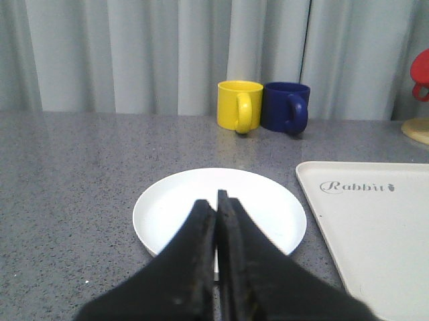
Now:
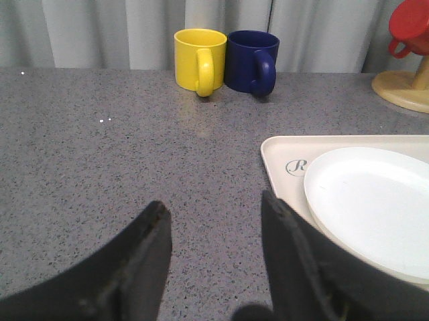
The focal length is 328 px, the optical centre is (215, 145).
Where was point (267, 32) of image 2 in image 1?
[299, 83]
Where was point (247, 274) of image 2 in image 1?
hidden
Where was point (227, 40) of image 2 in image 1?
[263, 88]
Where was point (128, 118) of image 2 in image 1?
[176, 147]
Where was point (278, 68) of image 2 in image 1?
[311, 114]
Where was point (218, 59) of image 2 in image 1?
[255, 102]
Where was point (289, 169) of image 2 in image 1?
[323, 188]
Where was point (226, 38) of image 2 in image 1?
[263, 86]
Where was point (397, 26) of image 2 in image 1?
[418, 71]
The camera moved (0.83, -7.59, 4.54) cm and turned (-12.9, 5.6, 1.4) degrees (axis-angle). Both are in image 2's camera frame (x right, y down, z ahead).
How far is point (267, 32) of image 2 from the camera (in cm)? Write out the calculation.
In image 1: (299, 83)
Lens distortion: small
With the camera's turn undone = (299, 83) rotated by (12.9, -5.6, -1.4) degrees = (268, 2)
Parallax in y = 2 - 32 = -30 px
Pixels from centre = 2 - 145 = -143 px
Depth = (focal length · move down - pixels from centre · move ahead) / parallax = (328 · (-7.59) - (-143) · 4.54) / (-30) = (-2489.52 - (-649.22)) / (-30) = -1840.3 / (-30) = 61.3 cm
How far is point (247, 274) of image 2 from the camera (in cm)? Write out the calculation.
In image 1: hidden, so can't triangulate
Depth ≈ 28.8 cm
